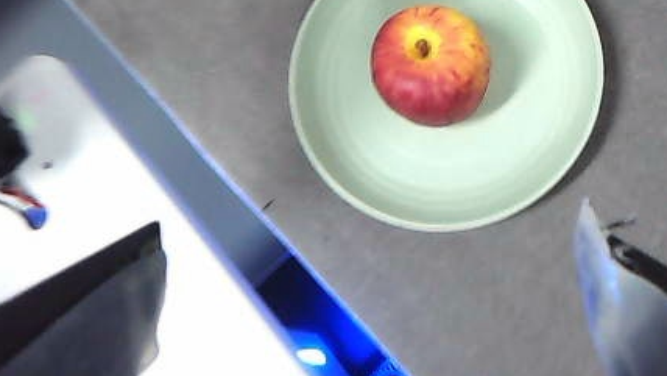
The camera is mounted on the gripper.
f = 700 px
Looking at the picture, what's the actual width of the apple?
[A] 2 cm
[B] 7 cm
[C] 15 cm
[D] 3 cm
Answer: B
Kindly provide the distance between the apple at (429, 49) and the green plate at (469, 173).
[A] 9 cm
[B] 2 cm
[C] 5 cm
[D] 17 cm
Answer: A
